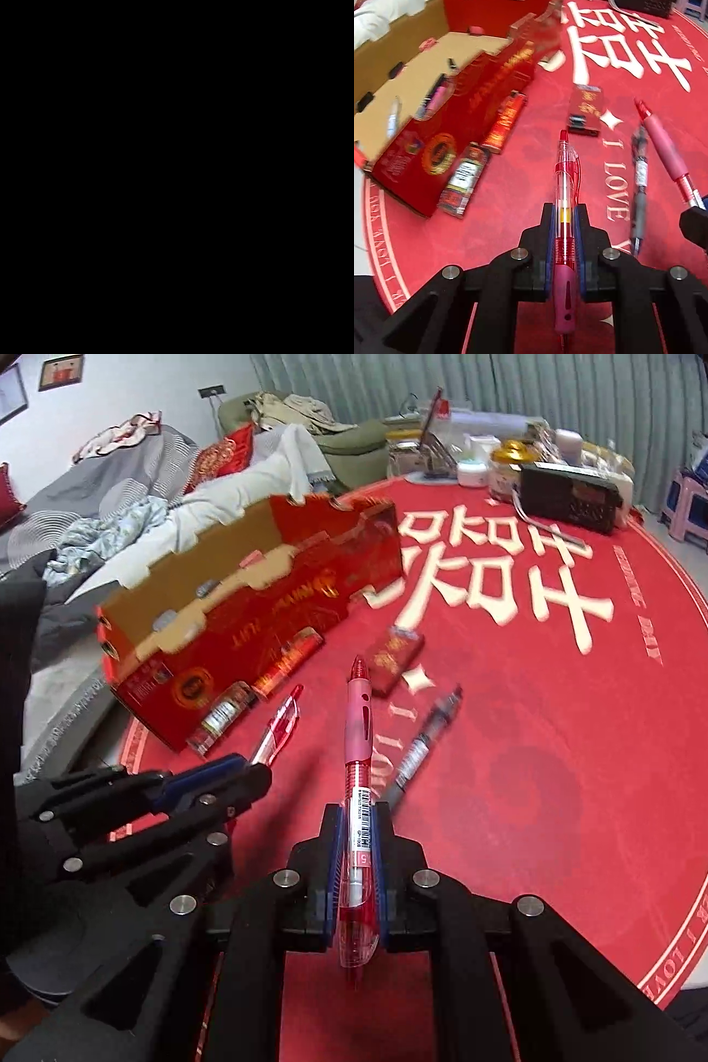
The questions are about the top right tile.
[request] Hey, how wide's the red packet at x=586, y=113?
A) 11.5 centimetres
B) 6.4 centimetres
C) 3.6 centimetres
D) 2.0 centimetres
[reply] C)
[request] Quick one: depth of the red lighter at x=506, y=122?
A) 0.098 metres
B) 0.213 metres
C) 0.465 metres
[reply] B)
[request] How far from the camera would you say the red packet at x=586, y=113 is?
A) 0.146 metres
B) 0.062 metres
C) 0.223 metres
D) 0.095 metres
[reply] C)
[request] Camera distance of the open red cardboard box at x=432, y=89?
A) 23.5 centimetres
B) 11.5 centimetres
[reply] A)
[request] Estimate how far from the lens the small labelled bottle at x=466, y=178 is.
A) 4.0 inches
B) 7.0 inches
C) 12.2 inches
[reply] B)
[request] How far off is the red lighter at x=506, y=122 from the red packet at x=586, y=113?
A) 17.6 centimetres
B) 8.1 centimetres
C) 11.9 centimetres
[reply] B)
